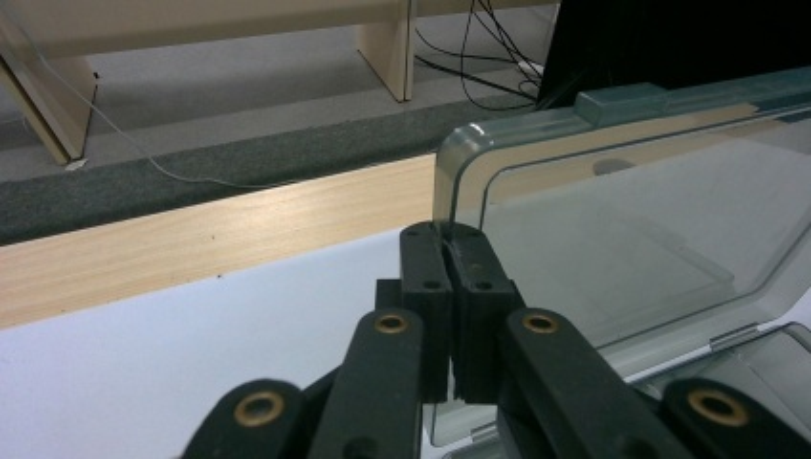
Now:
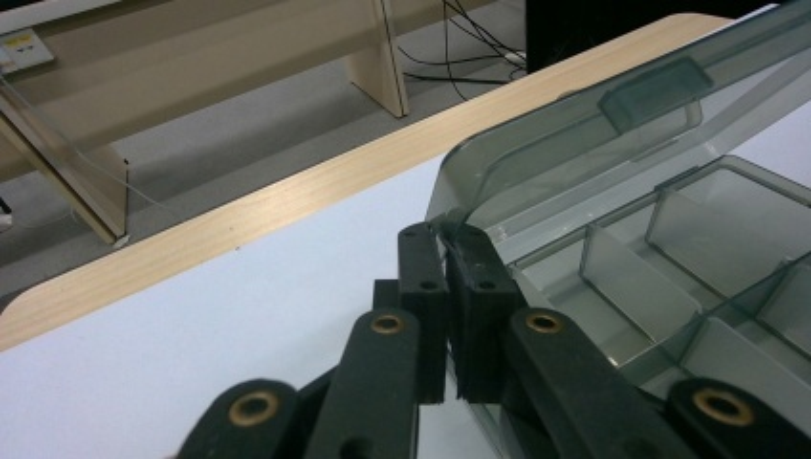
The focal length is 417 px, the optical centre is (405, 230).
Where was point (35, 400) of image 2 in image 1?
out of view
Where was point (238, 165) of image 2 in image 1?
[220, 110]
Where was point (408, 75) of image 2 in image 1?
[418, 59]
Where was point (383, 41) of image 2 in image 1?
[402, 18]
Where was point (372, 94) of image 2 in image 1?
[376, 69]
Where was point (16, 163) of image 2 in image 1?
out of view
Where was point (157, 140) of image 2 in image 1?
[137, 60]
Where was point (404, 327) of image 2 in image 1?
on the gripper
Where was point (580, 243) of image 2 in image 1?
hidden
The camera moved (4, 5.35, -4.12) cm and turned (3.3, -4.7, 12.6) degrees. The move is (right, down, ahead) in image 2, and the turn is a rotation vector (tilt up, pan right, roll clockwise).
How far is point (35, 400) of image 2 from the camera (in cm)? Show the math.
Same point in image 1: out of view, so can't triangulate
Depth by eye ≈ 24.0 cm
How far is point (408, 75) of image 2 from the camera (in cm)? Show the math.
Same point in image 1: (418, 59)
Lens distortion: small
Without the rotation = (418, 59) rotated by (-3.3, 4.7, -12.6) degrees = (417, 83)
Parallax in x = 417 - 408 = 9 px, too small to triangulate
Depth by eye ≈ 208.1 cm
